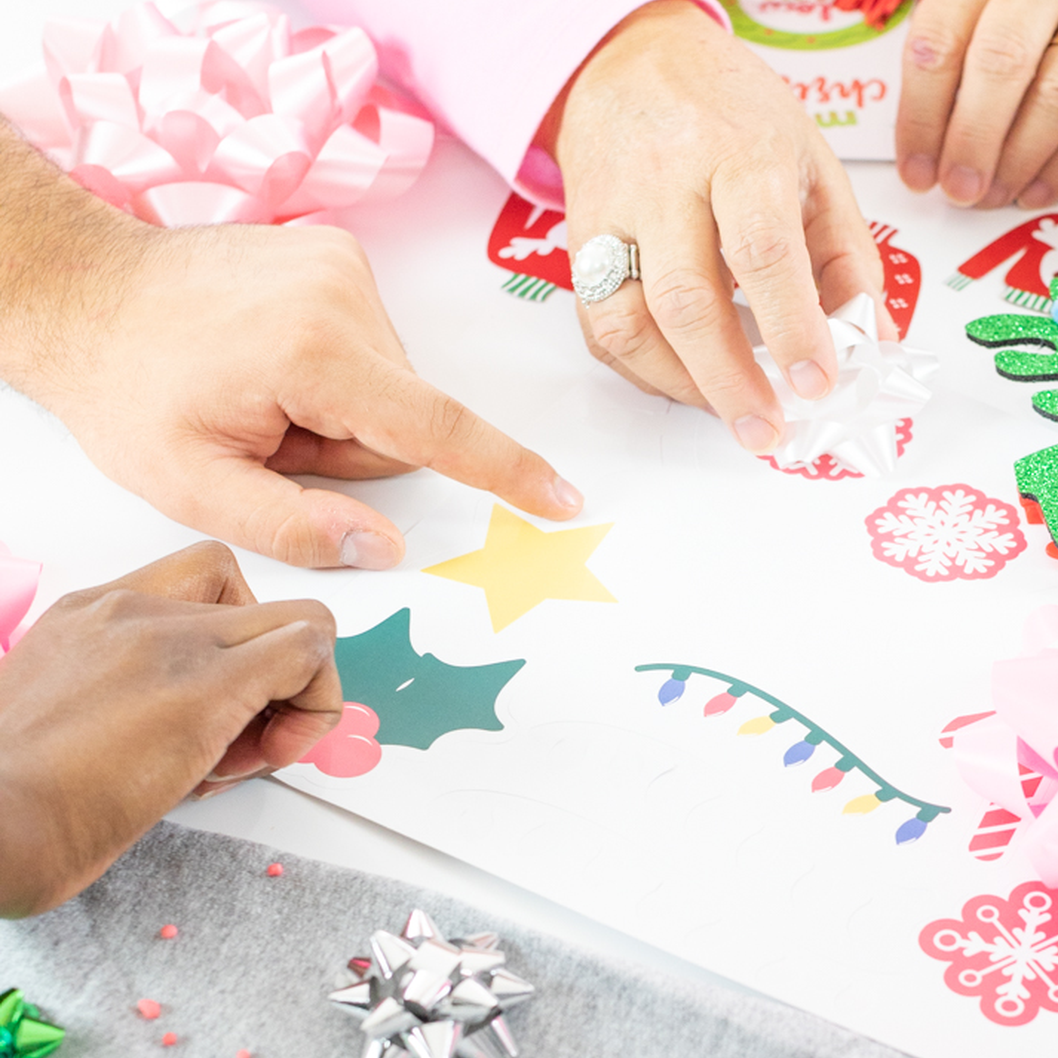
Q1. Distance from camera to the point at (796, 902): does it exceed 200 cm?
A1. Nope.

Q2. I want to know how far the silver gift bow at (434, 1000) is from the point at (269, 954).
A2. 5.4 cm.

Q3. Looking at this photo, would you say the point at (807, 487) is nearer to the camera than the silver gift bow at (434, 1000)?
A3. Nope.

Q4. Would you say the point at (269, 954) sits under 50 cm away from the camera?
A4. Nope.

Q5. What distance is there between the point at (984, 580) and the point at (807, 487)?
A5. 6.8 cm.

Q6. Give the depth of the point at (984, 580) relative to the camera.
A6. 73.6 cm.

